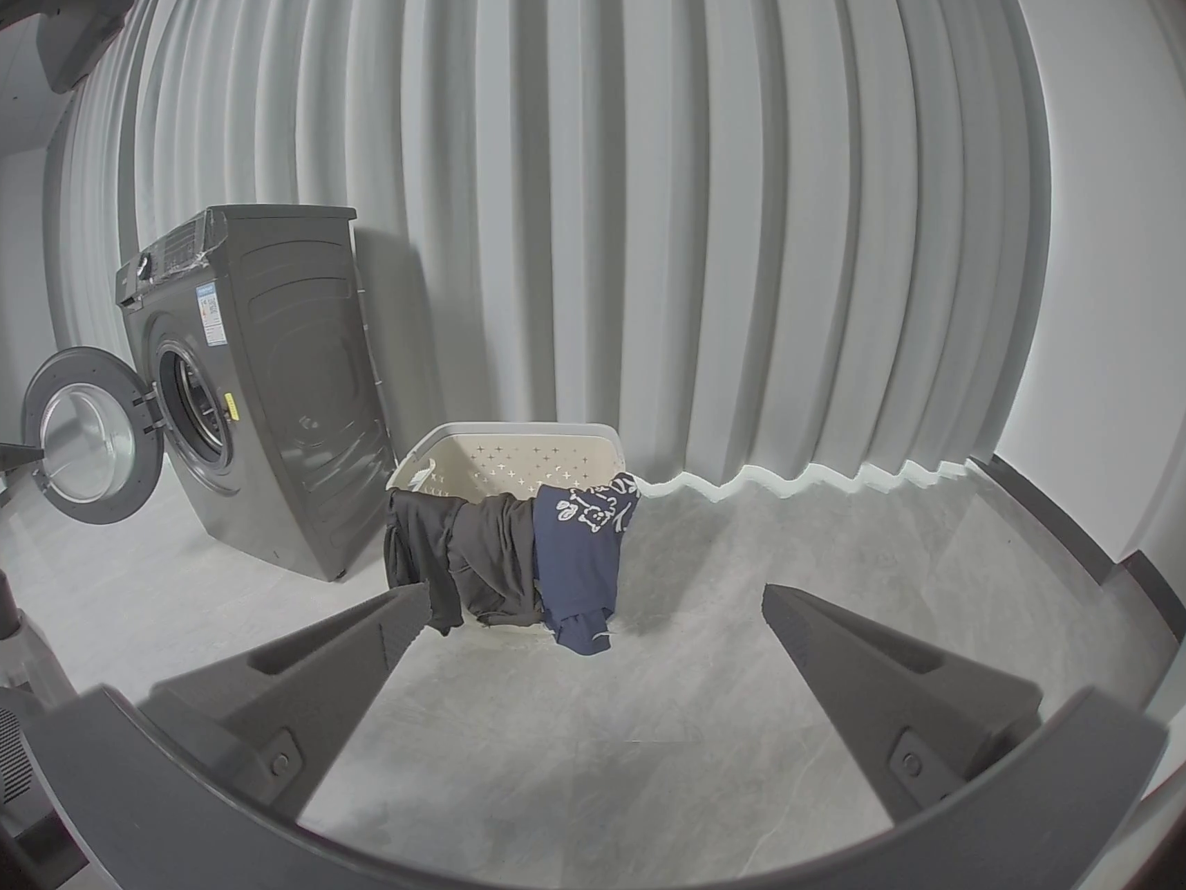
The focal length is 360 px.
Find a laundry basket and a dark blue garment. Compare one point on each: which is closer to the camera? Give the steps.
Laundry basket: pixel (470, 462), depth ≈ 75.4 cm
Dark blue garment: pixel (580, 528), depth ≈ 46.9 cm
Compare the depths: 46.9 < 75.4
Closer: dark blue garment
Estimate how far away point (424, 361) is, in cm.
104.5
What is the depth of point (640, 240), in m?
0.868
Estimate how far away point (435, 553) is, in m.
0.490
